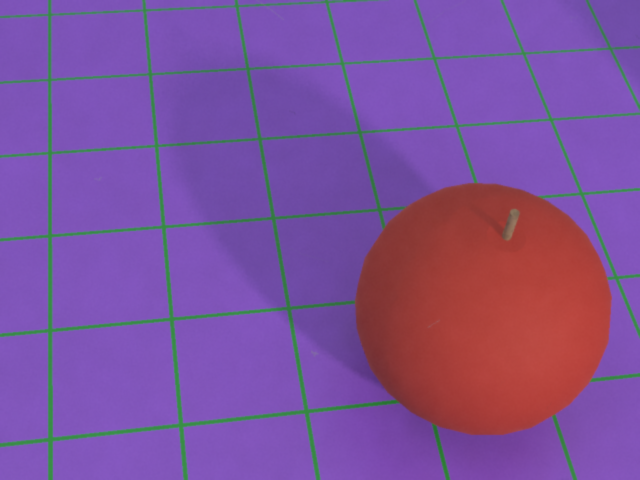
### How far does the point at (411, 304) lie from the point of view of this shot? Use centimeters. Reply in plain English.
The camera is 27.1 centimetres from the point at (411, 304).

### Judge whether the point at (399, 474) lies more than 20 centimetres away from the camera. Reply YES or NO.
YES

### Which lies at a shorter distance from the camera: the point at (215, 16) or the point at (470, 408)? Reply in plain English.
The point at (470, 408) is in front.

### What's the as-the-crow-flies distance from the point at (411, 304) to the point at (137, 352)? Use centimeters. Reply in plain English.
Approximately 9.8 centimetres.

### What depth would a depth sensor at the camera report for the point at (474, 217)? Use centimeters. Reply in plain English.
27.7 centimetres from the camera.

### For the log: distance between the point at (470, 408) and the point at (399, 474)? Use centimeters. Reply in plain English.
~4.1 centimetres

